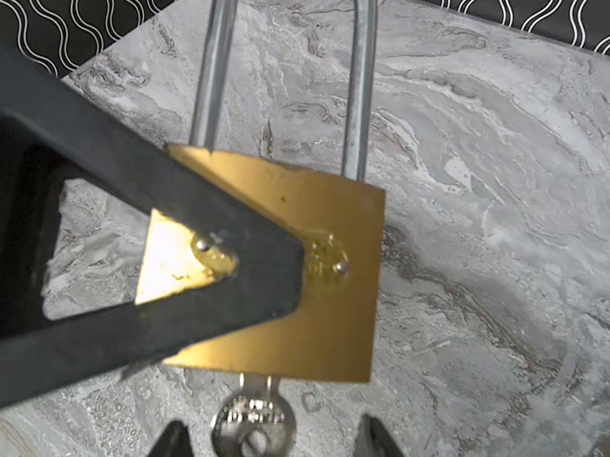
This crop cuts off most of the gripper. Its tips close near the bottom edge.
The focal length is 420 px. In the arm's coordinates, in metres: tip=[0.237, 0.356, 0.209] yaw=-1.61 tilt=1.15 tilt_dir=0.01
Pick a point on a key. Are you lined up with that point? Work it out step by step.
Key: pixel (253, 427)
Spot straight below the gripper: (267, 442)
Error right in the picture ≈ -0.002 m
Error up in the picture ≈ 0.002 m
Picture right, in the arm's axes = (cos(yaw), sin(yaw)) = (cos(-1.61), sin(-1.61)) = (-0.039, -0.999)
Picture up, in the arm's axes = (-sin(yaw), cos(yaw)) = (0.999, -0.039)
Move = error right × picture right + error up × picture up = -0.002 × (-0.039, -0.999) + 0.002 × (0.999, -0.039) = (0.002, 0.002) m
Goal = tip + move = (0.237, 0.356) + (0.002, 0.002) = (0.239, 0.358) m
Distance to move = √(0.002² + 0.002²) = 0.003 m
Lined up (within 0.02 m)? 0.003 < 0.02, so yes
